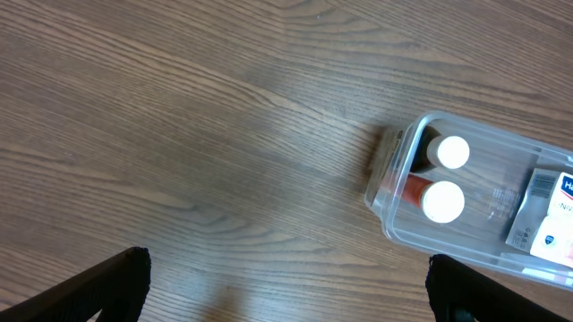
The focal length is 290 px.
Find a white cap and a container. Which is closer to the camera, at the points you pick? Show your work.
White cap: pixel (442, 201), depth ≈ 23.0 cm
Container: pixel (506, 155), depth ≈ 38.3 cm
Depths: 23.0 < 38.3
Answer: white cap
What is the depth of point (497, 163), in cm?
38.3
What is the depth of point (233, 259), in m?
0.369
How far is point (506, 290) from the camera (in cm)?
6.9
